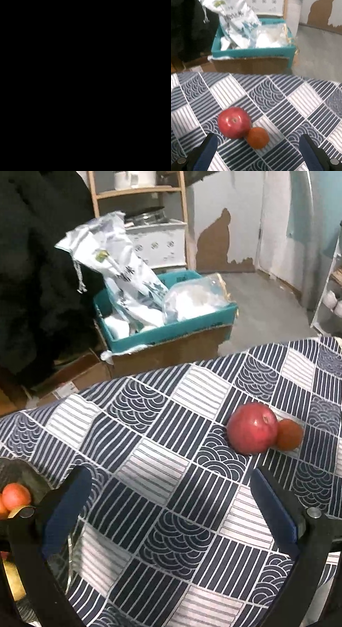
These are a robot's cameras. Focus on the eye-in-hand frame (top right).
Input: Compare the patterned tablecloth at [280, 105] with the surface at [303, 14]: which one is closer to the camera?
Output: patterned tablecloth at [280, 105]
Input: Report the depth value at the surface at [225, 55]. In m, please. Number only.
Output: 0.495
Input: Straight-line distance, the patterned tablecloth at [280, 105] to the surface at [292, 121]? In m, please. Number only.
Output: 0.052
